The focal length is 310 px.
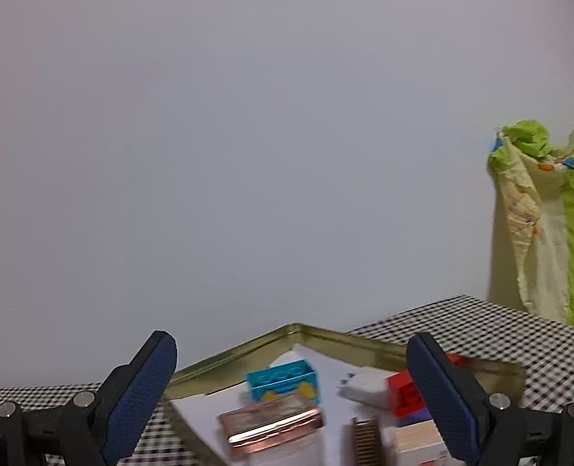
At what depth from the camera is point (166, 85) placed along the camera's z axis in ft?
1.204

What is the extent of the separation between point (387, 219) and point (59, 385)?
1.880ft

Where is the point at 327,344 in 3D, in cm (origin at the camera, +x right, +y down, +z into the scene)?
(4.7, 13.0, 34.4)

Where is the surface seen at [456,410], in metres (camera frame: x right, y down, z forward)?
(0.046, 0.047, 0.064)

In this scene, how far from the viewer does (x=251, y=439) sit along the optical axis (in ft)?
0.592

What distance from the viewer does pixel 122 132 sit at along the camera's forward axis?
35.9 cm

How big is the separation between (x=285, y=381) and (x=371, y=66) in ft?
1.509

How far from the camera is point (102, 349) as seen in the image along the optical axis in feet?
1.185

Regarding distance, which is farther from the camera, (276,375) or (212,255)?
(212,255)

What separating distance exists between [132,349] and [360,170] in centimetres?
41.6

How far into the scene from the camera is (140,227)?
0.373m

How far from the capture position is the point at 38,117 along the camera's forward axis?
0.323 metres

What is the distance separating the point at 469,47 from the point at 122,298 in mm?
781

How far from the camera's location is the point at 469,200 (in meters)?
0.496

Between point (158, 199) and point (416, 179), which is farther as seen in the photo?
point (416, 179)

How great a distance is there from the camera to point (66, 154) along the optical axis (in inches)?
13.44
